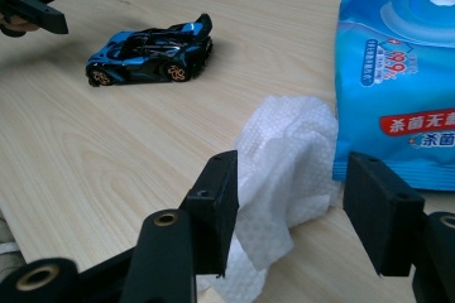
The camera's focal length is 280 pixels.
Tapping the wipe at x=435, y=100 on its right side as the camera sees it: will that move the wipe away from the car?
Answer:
No
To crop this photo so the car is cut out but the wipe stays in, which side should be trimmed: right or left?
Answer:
Left
